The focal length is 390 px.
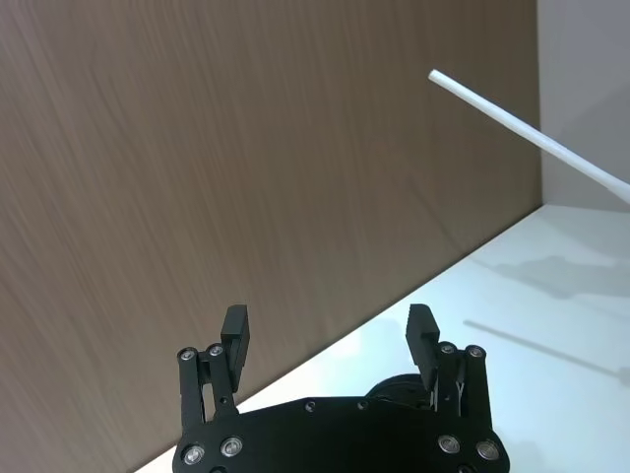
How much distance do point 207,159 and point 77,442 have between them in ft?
0.96

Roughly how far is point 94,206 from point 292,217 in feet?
0.65

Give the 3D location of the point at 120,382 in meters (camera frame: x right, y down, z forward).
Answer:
(-0.185, 0.138, 0.368)

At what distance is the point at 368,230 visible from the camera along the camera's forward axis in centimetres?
50.9

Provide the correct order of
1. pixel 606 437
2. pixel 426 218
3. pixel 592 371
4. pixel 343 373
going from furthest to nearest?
pixel 426 218 → pixel 343 373 → pixel 592 371 → pixel 606 437

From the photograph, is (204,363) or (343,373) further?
(343,373)

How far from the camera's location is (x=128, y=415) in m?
0.38

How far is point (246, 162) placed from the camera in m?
0.40

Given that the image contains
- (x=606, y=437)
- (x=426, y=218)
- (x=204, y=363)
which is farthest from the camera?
(x=426, y=218)

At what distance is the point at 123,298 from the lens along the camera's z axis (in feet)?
1.17

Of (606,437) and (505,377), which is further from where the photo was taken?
(505,377)

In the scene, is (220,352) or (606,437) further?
(606,437)

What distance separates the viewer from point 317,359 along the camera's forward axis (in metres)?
0.48

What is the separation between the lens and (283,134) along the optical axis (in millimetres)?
415

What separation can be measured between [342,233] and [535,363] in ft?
0.83

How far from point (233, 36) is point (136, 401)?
36.7 cm

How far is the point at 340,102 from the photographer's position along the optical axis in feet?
1.47

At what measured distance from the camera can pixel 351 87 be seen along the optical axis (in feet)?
1.48

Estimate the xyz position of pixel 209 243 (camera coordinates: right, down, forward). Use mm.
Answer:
(-106, 6, 392)

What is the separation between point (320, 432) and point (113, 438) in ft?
1.13

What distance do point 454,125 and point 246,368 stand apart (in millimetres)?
439

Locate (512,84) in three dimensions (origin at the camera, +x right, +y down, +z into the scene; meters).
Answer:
(0.322, -0.250, 0.622)

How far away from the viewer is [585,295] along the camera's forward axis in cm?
46.9
